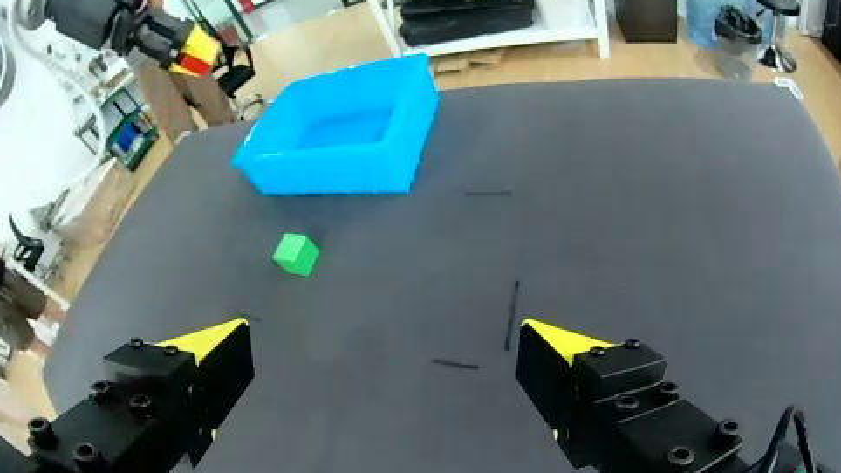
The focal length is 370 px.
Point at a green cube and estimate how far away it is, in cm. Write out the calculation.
Pixel: (295, 253)
Endpoints: (277, 244), (316, 264)
Span in the image = sqrt((316 - 277)^2 + (264 - 244)^2) = 44 px
Physical span ≈ 4.5 cm
Distance = focal length * physical span / span in the image = 370 * 4.5 / 44 = 37.8 cm
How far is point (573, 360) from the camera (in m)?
0.075
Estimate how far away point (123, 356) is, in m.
0.064
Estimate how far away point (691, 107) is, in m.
0.305
